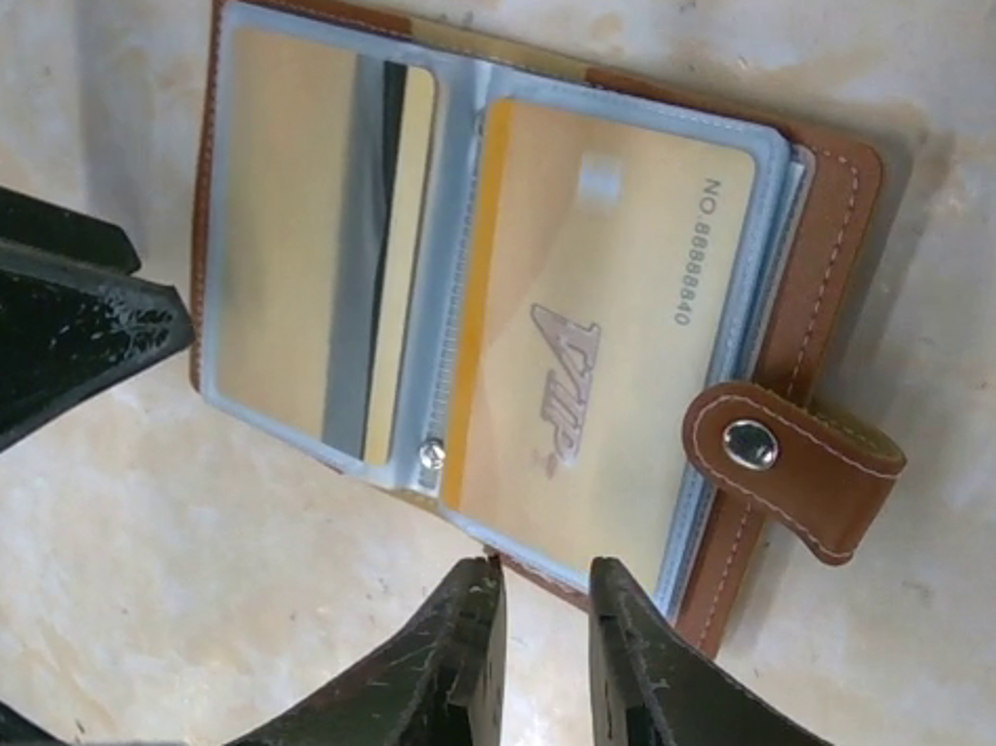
1. What lateral correction lines the TCP up with the leather cover seen at x=845, y=160? Roughly is fine.
48 mm right
2. The distance from the gripper fingertips to the card holder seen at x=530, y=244 is what? Roughly is fine.
62 mm
3. The leather cover seen at x=845, y=160 is how far from the camera? Roughly is fine.
143 mm
